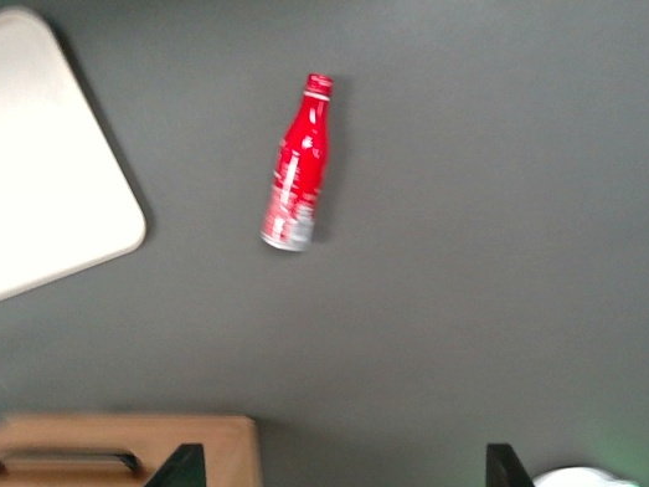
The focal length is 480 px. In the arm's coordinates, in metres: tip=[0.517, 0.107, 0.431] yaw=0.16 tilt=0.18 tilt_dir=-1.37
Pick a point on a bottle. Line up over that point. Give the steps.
Bottle: at (300, 162)
Going straight down, the gripper lands at: (360, 222)
Offset right in the image ≈ -0.061 m
Offset up in the image ≈ 0.073 m
Image right, in the arm's axes = (cos(yaw), sin(yaw)) = (cos(0.16), sin(0.16)) = (0.987, 0.159)
Image up, in the arm's axes = (-sin(yaw), cos(yaw)) = (-0.159, 0.987)
Move = offset right × image right + offset up × image up = -0.061 × (0.987, 0.159) + 0.073 × (-0.159, 0.987) = (-0.072, 0.062) m
New position = tip + move = (0.517, 0.107) + (-0.072, 0.062) = (0.445, 0.169) m
Distance to move = √((-0.072)² + 0.062²) = 0.095 m
Lined up before moving (within 0.02 m)? 0.095 ≥ 0.02, so no
